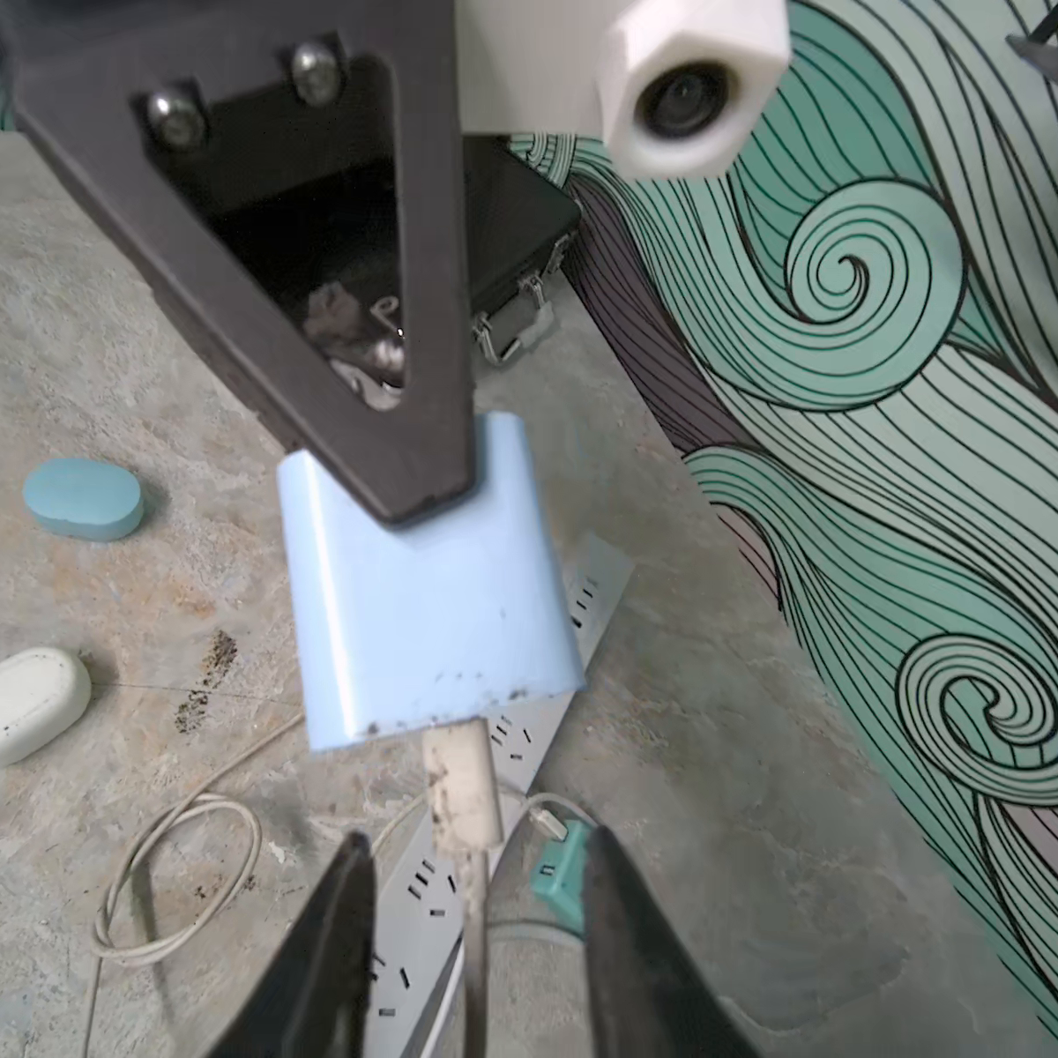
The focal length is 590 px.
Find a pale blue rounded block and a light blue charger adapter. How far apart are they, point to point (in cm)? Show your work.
Pale blue rounded block: pixel (82, 497), depth ≈ 35.6 cm
Light blue charger adapter: pixel (428, 607), depth ≈ 8.8 cm
Offset in the image plane ≈ 22.6 cm
Depth offset = 35.6 - 8.8 = 26.8 cm
Distance = √(offset in the image plane² + depth offset²) = √(22.6² + 26.8²) = 35.1 cm
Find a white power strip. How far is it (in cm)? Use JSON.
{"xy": [417, 916], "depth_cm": 29.8}
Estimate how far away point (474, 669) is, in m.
0.09
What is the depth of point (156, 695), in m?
0.34
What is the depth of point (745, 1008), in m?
0.35
